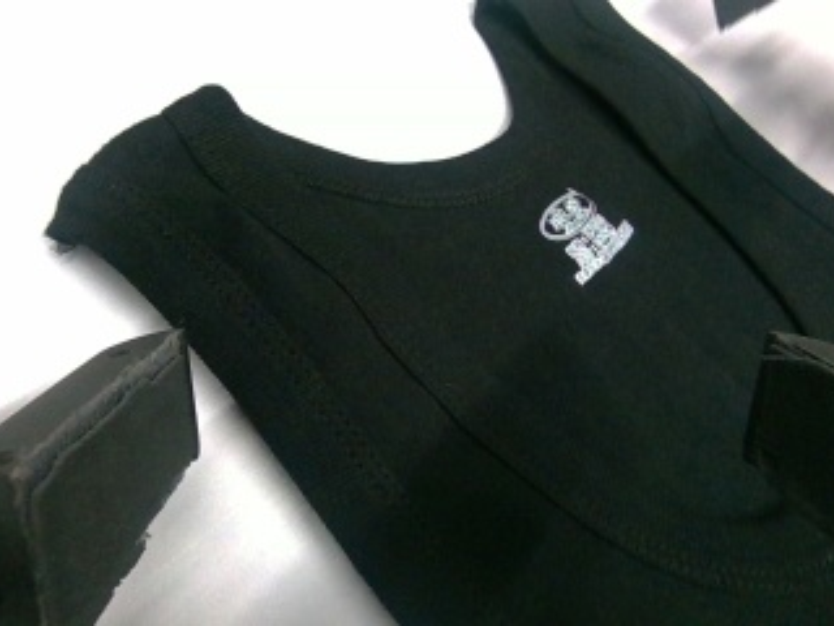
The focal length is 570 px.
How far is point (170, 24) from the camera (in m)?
0.16
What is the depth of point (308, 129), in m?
0.15
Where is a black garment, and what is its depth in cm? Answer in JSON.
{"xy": [493, 405], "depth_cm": 12.8}
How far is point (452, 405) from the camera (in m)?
0.12
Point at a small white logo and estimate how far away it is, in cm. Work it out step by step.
Pixel: (572, 223)
Edge pixels: (553, 202), (610, 259)
Size in pixels = √((610 − 553)² + (259 − 202)²) = 81 px
Actual size ≈ 2.3 cm
Distance from the camera = focal length × actual size / size in pixels = 570 × 2.3 / 81 = 16.2 cm
